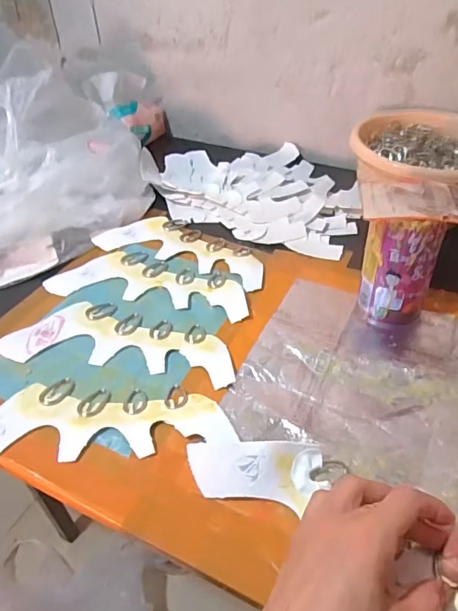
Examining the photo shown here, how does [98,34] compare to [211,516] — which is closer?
[211,516]

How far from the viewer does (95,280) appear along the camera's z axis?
541 mm

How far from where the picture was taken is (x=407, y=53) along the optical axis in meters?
0.608

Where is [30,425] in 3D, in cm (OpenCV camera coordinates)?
(-16.3, 9.9, 39.9)

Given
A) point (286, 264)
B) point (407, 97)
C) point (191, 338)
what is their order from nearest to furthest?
point (191, 338) → point (286, 264) → point (407, 97)

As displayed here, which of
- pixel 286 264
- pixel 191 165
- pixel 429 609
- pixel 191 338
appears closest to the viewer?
pixel 429 609

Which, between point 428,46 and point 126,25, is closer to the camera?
point 428,46

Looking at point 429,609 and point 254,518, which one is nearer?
point 429,609

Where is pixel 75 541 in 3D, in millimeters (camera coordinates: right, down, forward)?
(-326, 502, 1033)

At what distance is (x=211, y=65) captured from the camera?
74.7 cm

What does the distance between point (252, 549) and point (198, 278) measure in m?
0.291

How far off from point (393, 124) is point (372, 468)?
0.448 meters

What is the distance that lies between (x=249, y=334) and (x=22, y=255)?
28.3 centimetres

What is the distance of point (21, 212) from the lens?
55.9cm

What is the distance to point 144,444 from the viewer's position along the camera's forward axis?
382mm

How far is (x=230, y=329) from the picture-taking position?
475mm

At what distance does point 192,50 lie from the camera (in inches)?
29.24

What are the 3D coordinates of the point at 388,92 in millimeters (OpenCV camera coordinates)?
(211, -283, 646)

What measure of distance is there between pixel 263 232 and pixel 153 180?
0.621 ft

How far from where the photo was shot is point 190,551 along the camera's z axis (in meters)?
0.329

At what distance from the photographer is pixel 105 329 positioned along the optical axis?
1.579 ft

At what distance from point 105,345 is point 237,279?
15.9 cm

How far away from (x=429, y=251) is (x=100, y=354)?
1.021 ft
